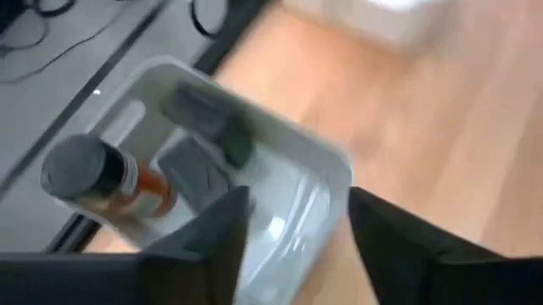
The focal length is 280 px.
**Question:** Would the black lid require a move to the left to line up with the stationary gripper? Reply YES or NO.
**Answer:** NO

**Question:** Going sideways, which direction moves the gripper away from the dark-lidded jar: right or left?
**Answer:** Right

